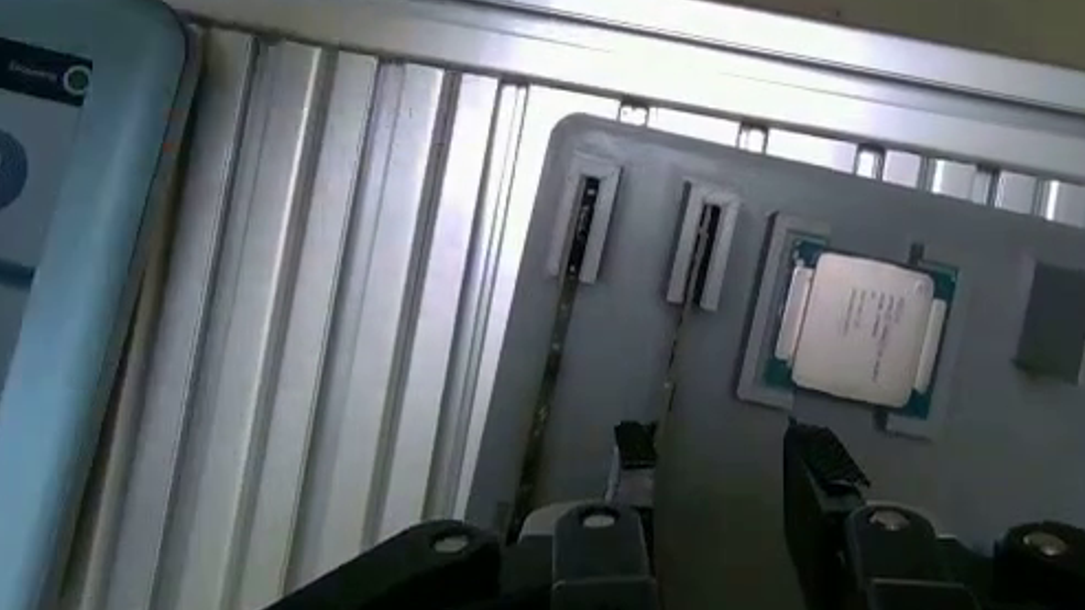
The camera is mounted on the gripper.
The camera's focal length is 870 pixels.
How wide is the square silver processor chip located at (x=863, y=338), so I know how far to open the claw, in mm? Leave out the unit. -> 48
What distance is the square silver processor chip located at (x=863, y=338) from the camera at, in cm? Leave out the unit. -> 26.3
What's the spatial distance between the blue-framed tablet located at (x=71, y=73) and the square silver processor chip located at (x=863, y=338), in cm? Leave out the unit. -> 23.9
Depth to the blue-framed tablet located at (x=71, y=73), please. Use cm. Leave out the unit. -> 23.7
